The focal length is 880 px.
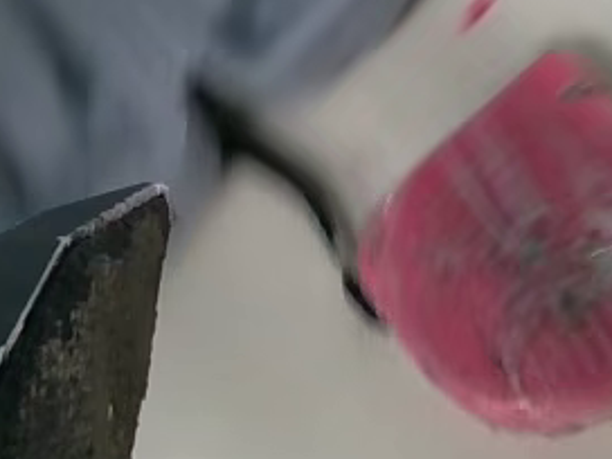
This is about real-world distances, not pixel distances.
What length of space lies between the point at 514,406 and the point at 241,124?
0.09m

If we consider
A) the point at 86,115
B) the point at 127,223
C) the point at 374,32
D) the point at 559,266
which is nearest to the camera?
the point at 127,223

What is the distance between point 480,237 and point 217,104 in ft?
0.25

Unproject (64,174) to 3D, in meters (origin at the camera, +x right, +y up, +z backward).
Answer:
(-0.058, 0.014, -0.217)

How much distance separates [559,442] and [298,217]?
7.1cm

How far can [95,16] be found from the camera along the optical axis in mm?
231

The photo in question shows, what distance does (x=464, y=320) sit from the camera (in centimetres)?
14.1

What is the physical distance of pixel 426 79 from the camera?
185mm

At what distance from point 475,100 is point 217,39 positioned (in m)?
0.06

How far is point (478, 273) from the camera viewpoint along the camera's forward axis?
143 mm

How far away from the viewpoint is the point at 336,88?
7.65 inches

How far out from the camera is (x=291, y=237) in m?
0.19

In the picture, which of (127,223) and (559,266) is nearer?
(127,223)

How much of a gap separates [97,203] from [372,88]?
0.11 m

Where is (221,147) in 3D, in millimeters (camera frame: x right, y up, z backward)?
(-18, 18, -197)

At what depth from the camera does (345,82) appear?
19.4cm

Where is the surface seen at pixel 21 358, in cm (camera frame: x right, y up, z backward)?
(-2.0, -0.9, -6.5)

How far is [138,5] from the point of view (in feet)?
0.73

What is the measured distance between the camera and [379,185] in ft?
0.59

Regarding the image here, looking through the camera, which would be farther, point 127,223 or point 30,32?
point 30,32

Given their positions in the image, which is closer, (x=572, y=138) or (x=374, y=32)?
(x=572, y=138)

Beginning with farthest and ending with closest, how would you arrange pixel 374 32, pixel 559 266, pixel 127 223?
pixel 374 32
pixel 559 266
pixel 127 223

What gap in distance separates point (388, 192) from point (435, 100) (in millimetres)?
22
